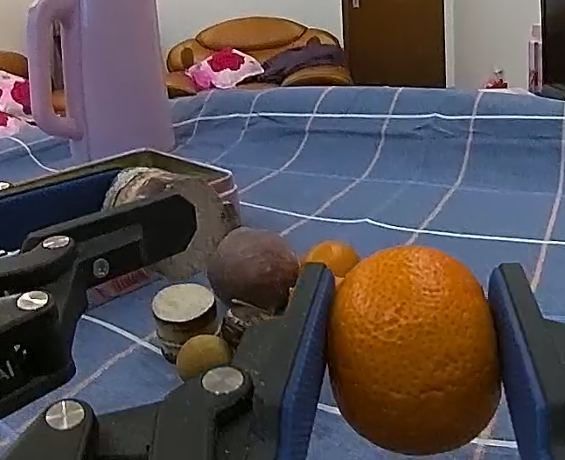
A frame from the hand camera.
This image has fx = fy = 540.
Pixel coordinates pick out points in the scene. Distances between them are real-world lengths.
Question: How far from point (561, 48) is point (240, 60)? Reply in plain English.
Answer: As the crow flies, point (240, 60) to point (561, 48) is 2375 millimetres.

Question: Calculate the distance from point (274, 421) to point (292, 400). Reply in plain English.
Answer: The direct distance between point (274, 421) and point (292, 400) works out to 5 millimetres.

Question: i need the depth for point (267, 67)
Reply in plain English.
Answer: The distance between the camera and point (267, 67) comes out to 3659 millimetres.

